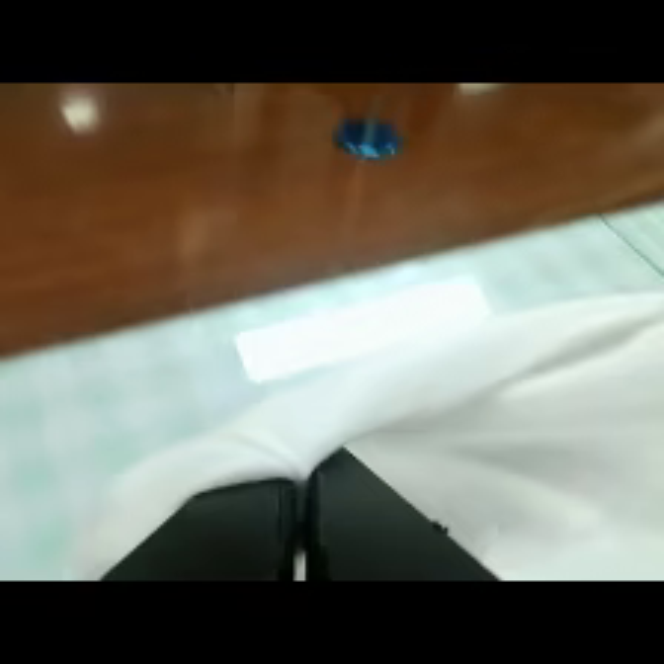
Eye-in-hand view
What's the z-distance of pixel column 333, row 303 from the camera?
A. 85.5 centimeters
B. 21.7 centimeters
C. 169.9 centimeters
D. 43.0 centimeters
A
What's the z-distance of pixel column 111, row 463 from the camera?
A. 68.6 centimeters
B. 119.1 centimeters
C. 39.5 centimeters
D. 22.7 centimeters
A
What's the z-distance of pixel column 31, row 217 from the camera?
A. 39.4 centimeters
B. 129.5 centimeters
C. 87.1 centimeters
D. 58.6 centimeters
C
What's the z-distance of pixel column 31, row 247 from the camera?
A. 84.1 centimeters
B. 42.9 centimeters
A
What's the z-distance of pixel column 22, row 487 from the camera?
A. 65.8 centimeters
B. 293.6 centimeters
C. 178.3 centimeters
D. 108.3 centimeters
A
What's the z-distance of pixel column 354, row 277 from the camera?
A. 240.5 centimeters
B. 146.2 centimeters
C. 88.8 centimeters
C
